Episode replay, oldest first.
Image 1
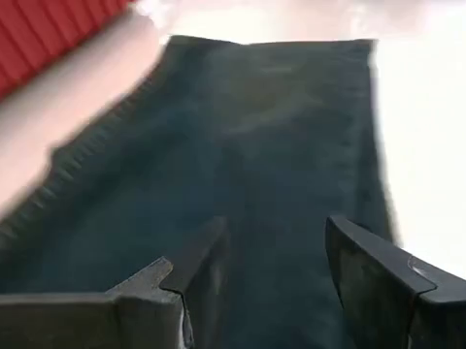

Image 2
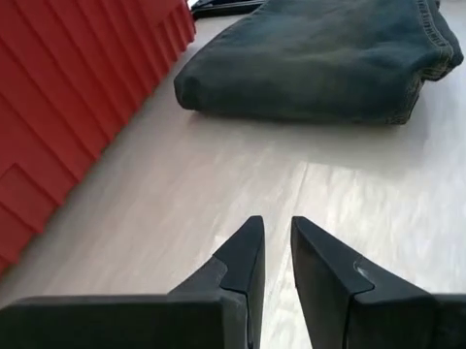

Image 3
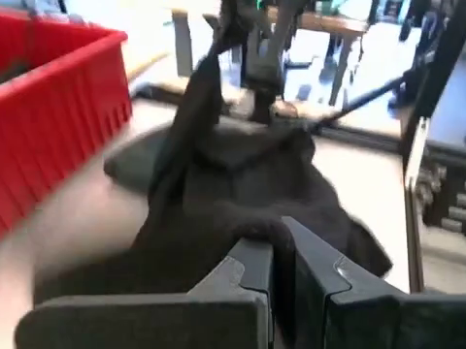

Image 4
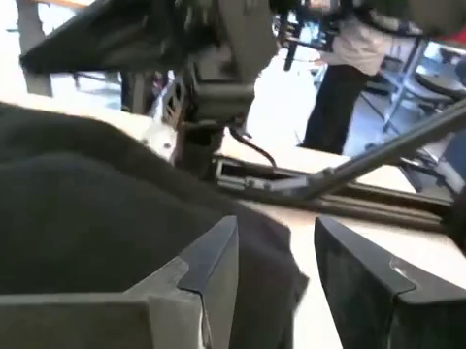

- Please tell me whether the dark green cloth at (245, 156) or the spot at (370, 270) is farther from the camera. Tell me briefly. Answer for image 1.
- the dark green cloth at (245, 156)
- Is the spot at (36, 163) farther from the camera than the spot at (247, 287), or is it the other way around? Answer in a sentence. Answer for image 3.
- That's the spot at (36, 163).
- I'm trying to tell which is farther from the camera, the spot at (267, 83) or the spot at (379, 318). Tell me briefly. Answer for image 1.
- Looks like the spot at (267, 83).
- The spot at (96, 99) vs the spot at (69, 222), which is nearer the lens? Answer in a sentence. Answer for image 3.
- The spot at (69, 222) is the nearer one.
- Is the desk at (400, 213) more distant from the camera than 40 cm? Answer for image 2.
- no
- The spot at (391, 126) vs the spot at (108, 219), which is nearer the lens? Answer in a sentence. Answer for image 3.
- The spot at (108, 219) is closer.
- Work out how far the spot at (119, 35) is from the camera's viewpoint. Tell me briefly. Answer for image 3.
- About 68.3 cm.
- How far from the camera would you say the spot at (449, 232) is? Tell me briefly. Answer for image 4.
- Close to 41.6 cm.
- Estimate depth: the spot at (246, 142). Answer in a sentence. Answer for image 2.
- It's roughly 35.0 cm from the lens.
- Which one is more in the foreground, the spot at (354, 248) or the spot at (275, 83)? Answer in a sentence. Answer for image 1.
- The spot at (354, 248) is in front.
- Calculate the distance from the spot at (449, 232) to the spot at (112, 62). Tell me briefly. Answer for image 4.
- roughly 45.7 cm
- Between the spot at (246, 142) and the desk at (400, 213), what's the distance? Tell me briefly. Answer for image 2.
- approx 17.4 cm
